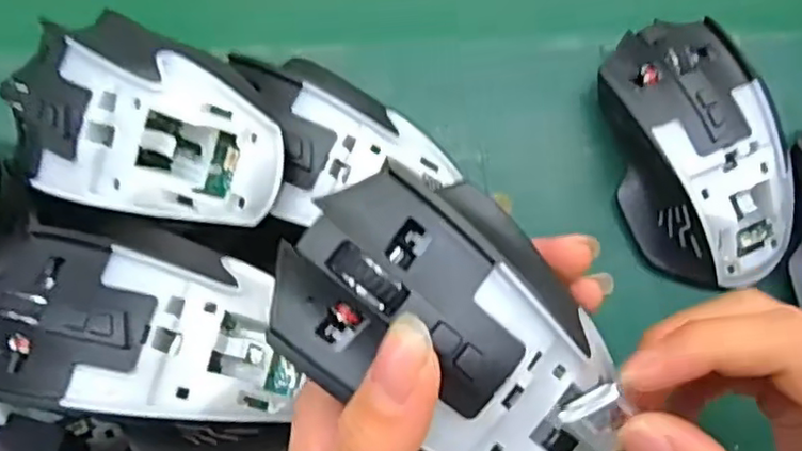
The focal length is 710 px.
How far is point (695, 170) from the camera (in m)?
0.282
